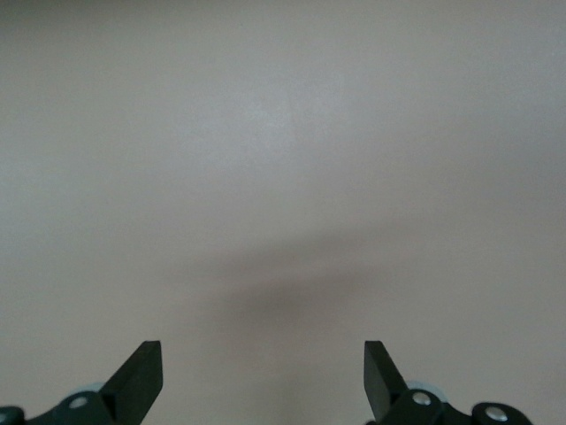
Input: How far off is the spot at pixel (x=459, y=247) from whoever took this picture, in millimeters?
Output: Close to 557 mm.
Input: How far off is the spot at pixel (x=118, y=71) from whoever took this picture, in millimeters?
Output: Close to 518 mm.
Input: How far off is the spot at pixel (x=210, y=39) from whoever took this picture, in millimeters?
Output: Close to 512 mm.
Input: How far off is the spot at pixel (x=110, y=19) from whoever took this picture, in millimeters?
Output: Close to 508 mm.
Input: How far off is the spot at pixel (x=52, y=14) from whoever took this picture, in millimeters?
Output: Close to 507 mm.
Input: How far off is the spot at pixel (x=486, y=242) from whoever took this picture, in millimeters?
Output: Close to 555 mm.
